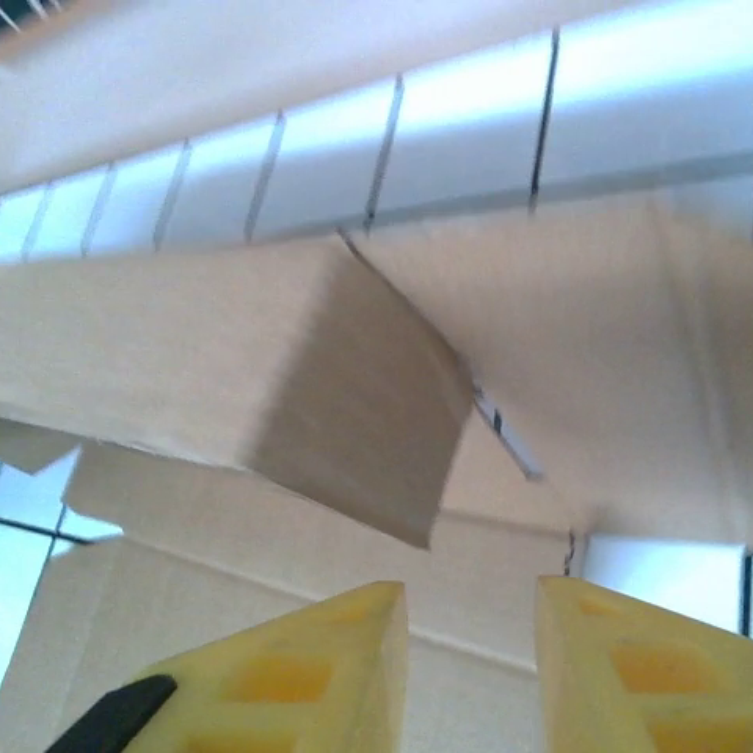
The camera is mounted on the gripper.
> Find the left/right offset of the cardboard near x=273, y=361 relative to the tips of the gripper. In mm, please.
34 mm to the left to line up with the cardboard near x=273, y=361.
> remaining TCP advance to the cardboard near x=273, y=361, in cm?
3.1 cm ahead.
